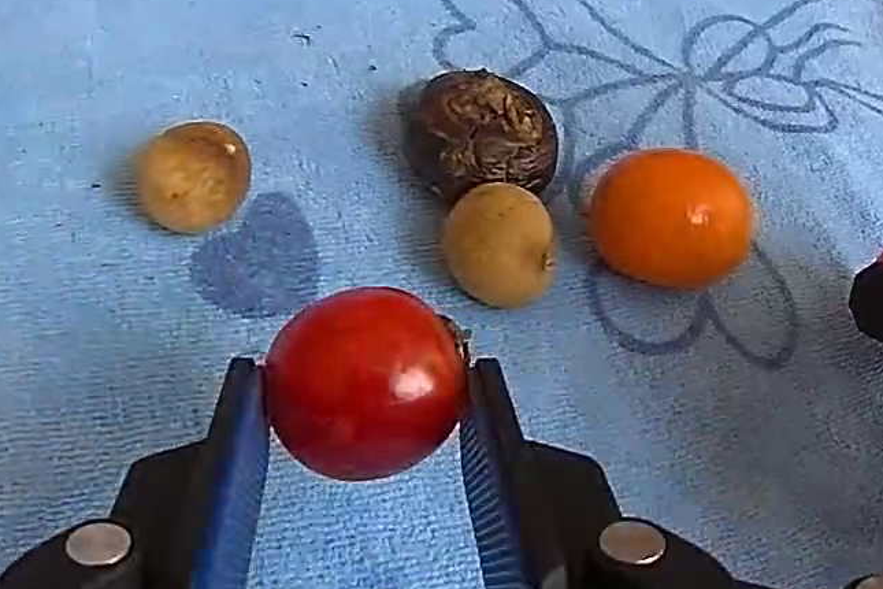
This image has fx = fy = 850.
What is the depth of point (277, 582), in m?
0.144
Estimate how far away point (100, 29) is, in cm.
24.3
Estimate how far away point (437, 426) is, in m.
0.115
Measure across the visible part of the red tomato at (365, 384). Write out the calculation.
Real size ≈ 2.8 cm
Edges: (359, 289), (372, 479)
Apparent size = √((372 - 359)² + (479 - 289)²) = 190 px
